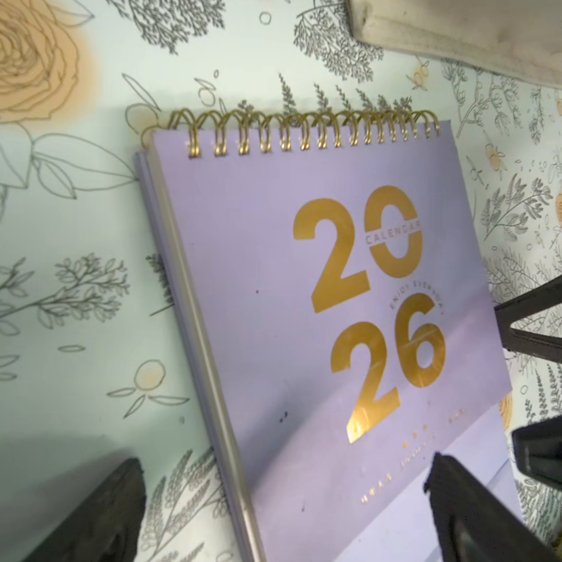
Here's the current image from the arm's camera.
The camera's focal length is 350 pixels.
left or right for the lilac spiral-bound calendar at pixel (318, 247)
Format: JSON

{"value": "right"}

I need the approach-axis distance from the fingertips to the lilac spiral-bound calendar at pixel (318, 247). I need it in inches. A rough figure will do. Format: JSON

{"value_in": 2}

